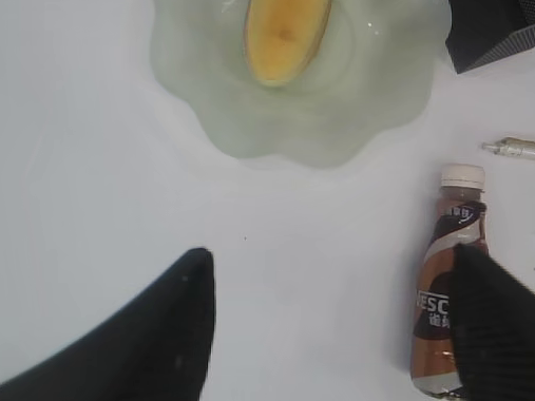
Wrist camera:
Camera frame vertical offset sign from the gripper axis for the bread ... up
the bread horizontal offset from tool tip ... left 1.1 inches
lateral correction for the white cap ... right
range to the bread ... 14.2 inches
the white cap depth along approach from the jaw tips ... 9.9 inches
